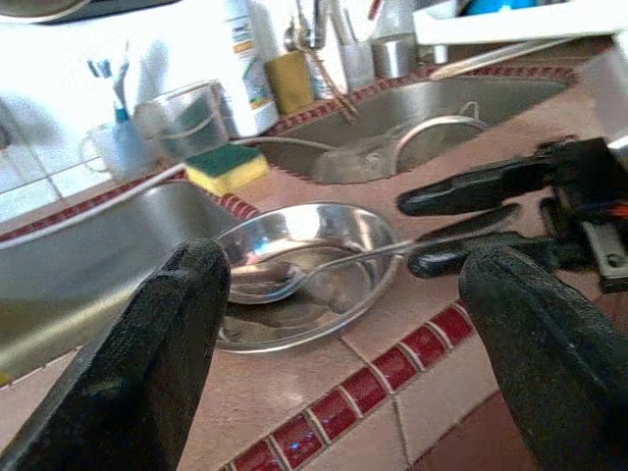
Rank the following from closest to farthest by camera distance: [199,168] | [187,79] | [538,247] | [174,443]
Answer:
[174,443], [538,247], [199,168], [187,79]

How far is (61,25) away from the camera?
51.9 cm

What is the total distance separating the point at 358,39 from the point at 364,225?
1.771ft

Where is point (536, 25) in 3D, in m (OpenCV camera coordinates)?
(0.302, -0.286, 0.545)

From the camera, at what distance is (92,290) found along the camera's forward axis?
558mm

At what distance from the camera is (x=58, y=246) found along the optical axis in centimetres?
51.7

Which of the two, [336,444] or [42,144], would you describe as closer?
[336,444]

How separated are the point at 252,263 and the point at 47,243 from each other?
373 mm

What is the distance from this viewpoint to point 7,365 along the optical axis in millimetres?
504

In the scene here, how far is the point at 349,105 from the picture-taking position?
69.2 cm

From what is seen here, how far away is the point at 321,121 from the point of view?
26.33 inches

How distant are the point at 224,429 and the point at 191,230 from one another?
0.421m

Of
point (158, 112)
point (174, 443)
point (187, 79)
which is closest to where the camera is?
point (174, 443)

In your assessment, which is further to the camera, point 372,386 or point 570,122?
point 570,122

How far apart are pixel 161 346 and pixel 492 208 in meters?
0.188

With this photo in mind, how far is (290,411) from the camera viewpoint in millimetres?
183

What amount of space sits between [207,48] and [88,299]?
1.283 ft

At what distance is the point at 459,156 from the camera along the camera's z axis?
37.7 cm

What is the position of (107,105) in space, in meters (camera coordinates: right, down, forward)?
(-0.304, -0.184, 0.575)

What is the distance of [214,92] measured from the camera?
556 mm

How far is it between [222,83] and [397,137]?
0.300 metres

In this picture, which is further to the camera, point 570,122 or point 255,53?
point 255,53

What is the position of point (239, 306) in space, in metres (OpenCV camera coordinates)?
(-0.049, 0.047, 0.252)
